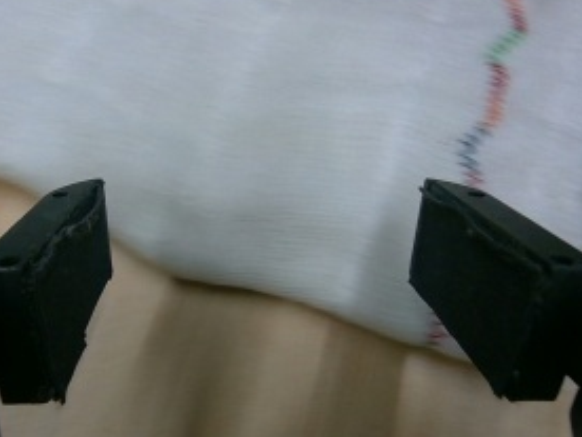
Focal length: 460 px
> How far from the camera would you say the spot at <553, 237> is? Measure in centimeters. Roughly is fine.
Looks like 8 centimeters.
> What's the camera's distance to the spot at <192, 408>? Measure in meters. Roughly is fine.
Roughly 0.12 meters from the viewpoint.
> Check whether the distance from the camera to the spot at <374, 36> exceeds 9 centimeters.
Yes.
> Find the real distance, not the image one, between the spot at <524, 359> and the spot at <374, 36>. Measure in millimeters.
Best guess: 124 millimeters.
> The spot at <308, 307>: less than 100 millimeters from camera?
No.
